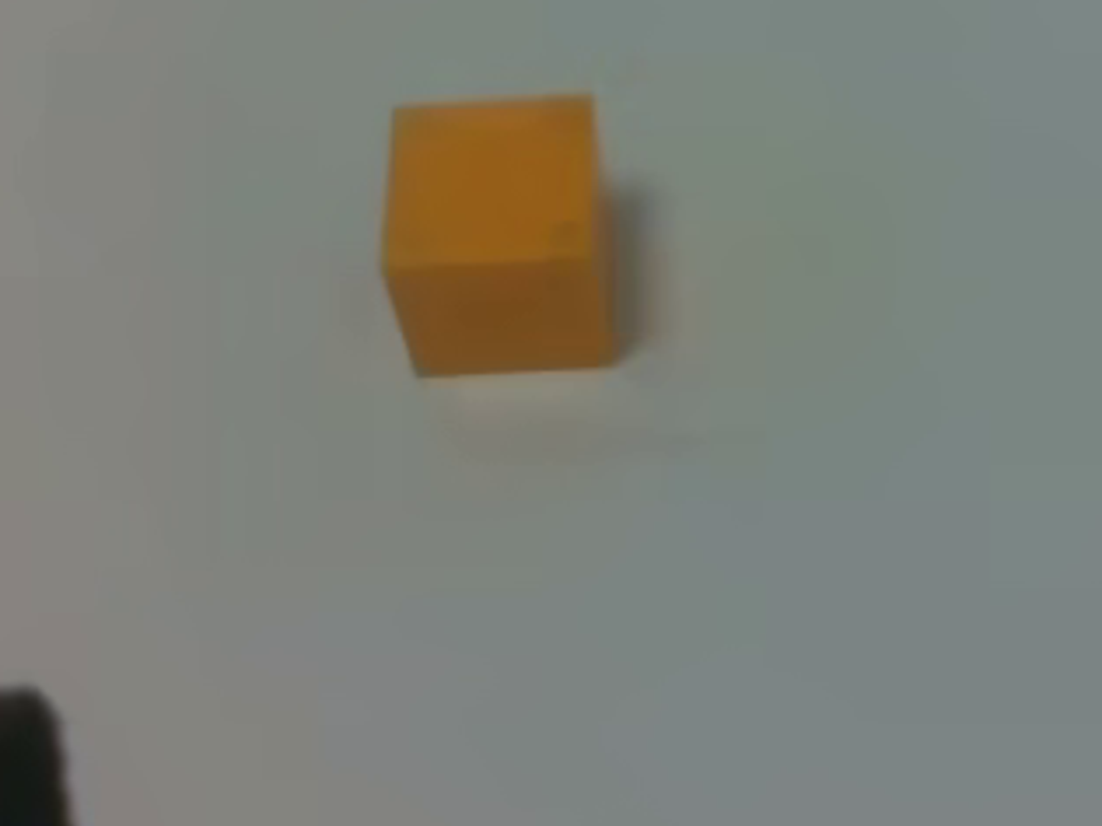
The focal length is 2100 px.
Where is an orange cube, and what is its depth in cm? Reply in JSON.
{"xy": [498, 236], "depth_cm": 37.7}
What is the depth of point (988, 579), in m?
0.377
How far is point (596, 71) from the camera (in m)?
0.456
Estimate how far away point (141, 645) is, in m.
0.374
